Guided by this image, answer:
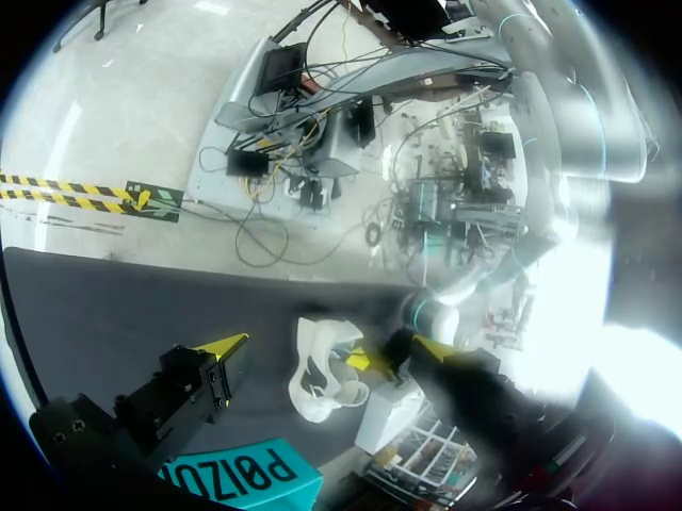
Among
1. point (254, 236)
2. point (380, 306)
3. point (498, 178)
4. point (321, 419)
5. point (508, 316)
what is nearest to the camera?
point (321, 419)

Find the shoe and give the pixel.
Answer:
(322, 381)

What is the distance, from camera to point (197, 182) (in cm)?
79.3

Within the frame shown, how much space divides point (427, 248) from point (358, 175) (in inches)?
50.62

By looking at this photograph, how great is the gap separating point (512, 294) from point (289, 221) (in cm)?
202.2

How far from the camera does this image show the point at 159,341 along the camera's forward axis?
24.2cm

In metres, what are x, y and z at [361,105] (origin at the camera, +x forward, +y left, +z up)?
(0.955, -0.146, 0.779)

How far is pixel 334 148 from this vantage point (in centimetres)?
99.5

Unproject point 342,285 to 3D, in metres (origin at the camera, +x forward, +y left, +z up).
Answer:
(0.503, -0.021, -0.062)

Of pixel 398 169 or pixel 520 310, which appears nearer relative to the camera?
pixel 520 310

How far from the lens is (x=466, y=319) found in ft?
5.45

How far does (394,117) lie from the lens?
6.289 feet

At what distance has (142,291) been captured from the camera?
0.23 metres

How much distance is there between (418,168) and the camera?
227.6cm

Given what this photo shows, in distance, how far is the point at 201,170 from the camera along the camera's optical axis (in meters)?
0.79

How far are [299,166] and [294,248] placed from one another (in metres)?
0.47

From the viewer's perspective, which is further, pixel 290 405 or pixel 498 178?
pixel 498 178

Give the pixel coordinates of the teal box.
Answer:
(237, 471)

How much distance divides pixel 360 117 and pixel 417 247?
1573 millimetres
